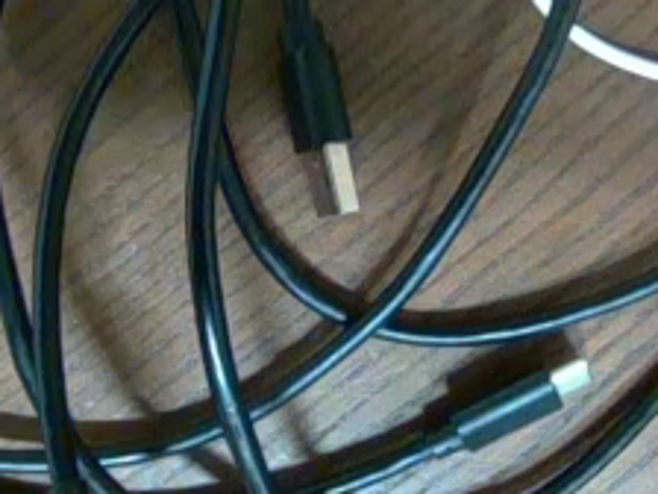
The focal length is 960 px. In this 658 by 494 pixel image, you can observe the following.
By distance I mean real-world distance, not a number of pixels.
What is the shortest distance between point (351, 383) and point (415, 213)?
35mm

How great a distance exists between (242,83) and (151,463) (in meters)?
0.075

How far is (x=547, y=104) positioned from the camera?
18.1cm

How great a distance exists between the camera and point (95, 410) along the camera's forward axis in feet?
0.607

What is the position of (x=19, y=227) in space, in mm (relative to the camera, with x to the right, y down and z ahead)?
(-60, -3, 183)

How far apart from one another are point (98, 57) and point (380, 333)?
0.071 m

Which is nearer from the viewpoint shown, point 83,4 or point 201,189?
point 201,189

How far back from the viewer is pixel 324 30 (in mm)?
174

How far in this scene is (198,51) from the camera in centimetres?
17.7

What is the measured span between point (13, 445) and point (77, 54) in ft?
0.252

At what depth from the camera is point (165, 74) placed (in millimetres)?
181

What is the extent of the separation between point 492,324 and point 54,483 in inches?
3.35

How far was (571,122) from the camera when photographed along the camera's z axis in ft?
0.593

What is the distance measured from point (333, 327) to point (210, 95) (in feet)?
0.181

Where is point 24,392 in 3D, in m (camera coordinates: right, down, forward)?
(-0.060, 0.029, 0.185)

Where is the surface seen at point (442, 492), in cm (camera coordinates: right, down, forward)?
(2.2, 4.8, 18.5)

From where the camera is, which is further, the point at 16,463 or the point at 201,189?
the point at 16,463

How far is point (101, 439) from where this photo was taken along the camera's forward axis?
0.185 meters

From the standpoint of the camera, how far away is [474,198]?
0.172m

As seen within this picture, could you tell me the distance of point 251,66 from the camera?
7.09 inches
